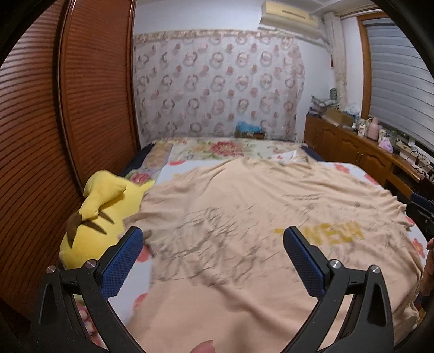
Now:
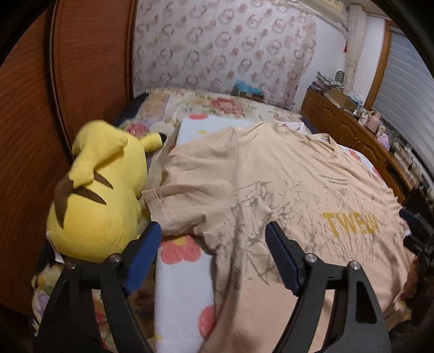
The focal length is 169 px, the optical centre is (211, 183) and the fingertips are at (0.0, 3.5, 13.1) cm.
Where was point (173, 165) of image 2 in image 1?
[145, 200]
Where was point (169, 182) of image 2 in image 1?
[139, 212]
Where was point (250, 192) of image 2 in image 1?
[197, 216]
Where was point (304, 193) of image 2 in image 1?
[256, 213]
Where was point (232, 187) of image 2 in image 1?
[184, 213]
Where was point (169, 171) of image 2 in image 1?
[141, 205]
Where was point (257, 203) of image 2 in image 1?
[202, 224]
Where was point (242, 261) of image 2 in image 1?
[176, 265]
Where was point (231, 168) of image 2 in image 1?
[188, 200]
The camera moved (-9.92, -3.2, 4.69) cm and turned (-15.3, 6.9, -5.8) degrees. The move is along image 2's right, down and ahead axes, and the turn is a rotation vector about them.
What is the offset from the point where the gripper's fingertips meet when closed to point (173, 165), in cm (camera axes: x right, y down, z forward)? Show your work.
Match in image 1: (145, 200)
Lens distortion: too large to triangulate
Depth ≈ 21.1 cm
Right of the camera ≈ -4.9 cm
Down from the camera ≈ -2.3 cm
From the fingertips = (right, down, depth) - fingertips = (-4.9, -2.3, 21.1) - (0.0, 3.5, 13.1) = (-4.9, -5.8, 8.0) cm
Between the fingers? no
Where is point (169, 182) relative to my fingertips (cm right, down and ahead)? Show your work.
Match in image 1: (139, 212)
Lens distortion: too large to triangulate
Depth ≈ 19.3 cm
Right of the camera = (x - centre x) × depth / focal length = (169 - 211) × 19.3 / 169 = -4.8 cm
Down from the camera = (y - centre y) × depth / focal length = (182 - 183) × 19.3 / 169 = -0.1 cm
From the fingertips = (right, down, depth) - fingertips = (-4.8, -0.1, 19.3) - (0.0, 3.5, 13.1) = (-4.8, -3.6, 6.2) cm
Between the fingers? no
